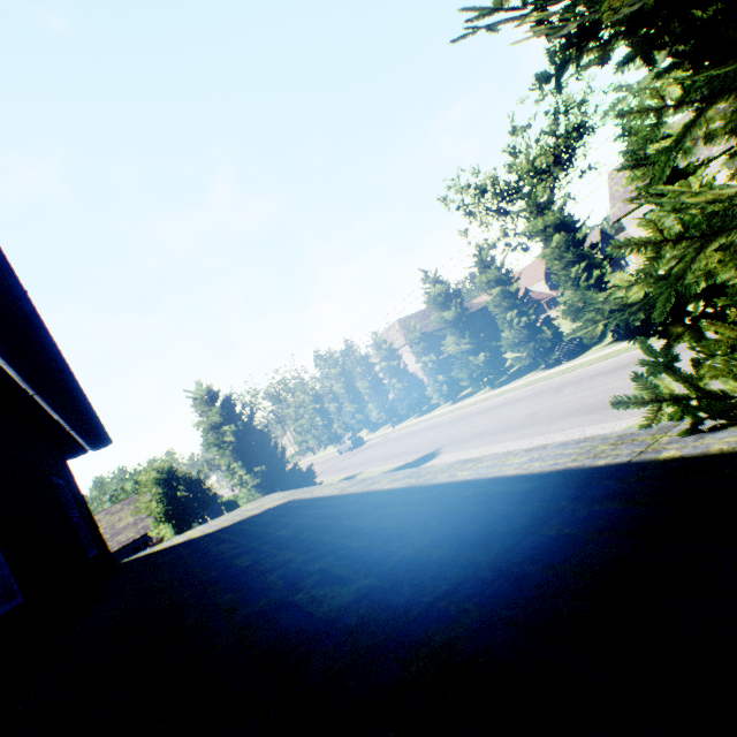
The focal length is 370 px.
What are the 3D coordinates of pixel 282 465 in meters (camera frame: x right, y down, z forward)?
(-4.89, 5.55, 21.02)

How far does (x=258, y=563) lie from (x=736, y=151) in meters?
5.43

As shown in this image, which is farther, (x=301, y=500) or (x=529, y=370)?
(x=529, y=370)

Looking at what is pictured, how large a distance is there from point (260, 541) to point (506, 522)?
366 centimetres

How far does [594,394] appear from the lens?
15867 mm

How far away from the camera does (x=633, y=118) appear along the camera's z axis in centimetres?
287

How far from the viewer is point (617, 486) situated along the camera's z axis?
2.34 m

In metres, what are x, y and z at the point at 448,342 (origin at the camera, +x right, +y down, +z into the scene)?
(7.15, -2.32, 32.94)

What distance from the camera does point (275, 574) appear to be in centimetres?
309

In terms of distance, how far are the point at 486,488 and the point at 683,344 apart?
17.9 m

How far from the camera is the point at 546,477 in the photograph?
314 centimetres

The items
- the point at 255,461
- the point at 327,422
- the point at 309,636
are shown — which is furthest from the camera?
the point at 327,422

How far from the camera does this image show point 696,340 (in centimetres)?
350

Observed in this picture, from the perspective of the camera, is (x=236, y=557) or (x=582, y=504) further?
(x=236, y=557)

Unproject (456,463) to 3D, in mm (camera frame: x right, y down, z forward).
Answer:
(1373, 1480, 5742)

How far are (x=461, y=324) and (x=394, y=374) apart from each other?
11.3m

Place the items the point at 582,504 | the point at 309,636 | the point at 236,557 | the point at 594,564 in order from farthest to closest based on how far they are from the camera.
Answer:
the point at 236,557
the point at 582,504
the point at 309,636
the point at 594,564

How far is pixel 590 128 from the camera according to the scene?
40.1m

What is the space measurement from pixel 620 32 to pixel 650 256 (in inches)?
77.8

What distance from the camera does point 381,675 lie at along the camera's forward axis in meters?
1.32

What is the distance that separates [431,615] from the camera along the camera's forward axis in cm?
160

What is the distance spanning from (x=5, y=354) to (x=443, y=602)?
5.02m

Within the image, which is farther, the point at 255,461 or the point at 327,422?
the point at 327,422
